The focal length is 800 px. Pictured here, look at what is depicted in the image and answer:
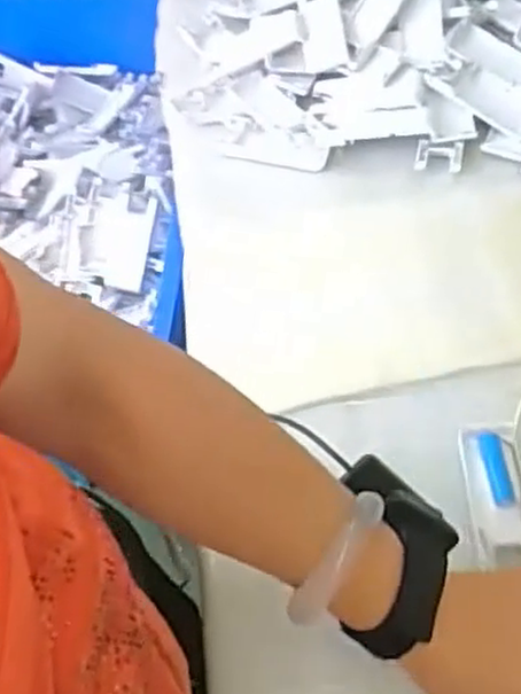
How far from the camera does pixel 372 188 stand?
678 mm

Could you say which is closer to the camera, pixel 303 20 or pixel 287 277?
pixel 287 277

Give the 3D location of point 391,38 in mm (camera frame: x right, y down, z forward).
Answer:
(119, -278, 710)

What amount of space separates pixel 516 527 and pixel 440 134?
34.3 centimetres

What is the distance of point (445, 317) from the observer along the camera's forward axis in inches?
23.85

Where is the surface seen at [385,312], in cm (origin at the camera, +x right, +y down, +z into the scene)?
(9.8, -2.7, 62.2)

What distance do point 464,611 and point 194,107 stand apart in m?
0.51

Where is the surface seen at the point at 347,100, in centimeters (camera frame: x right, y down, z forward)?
(7.8, -22.1, 70.9)

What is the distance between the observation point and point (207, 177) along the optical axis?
0.70 metres

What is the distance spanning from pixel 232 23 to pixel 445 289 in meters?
0.36

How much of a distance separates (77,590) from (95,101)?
2.872 ft

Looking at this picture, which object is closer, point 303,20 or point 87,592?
point 87,592

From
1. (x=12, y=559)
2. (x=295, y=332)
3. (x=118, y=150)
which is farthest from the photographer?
(x=118, y=150)

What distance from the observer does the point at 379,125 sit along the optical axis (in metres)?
0.69

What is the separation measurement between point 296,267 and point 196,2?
0.34 m

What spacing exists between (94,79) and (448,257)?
58.7cm

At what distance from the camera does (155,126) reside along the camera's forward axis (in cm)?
96.6

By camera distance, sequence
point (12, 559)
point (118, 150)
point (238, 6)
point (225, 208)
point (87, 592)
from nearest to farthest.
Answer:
1. point (12, 559)
2. point (87, 592)
3. point (225, 208)
4. point (238, 6)
5. point (118, 150)

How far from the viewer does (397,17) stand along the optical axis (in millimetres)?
716

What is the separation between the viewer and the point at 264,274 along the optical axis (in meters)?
0.66

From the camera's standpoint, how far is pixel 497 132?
2.217 ft

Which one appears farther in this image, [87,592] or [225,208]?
[225,208]

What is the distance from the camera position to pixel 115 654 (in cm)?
24.2
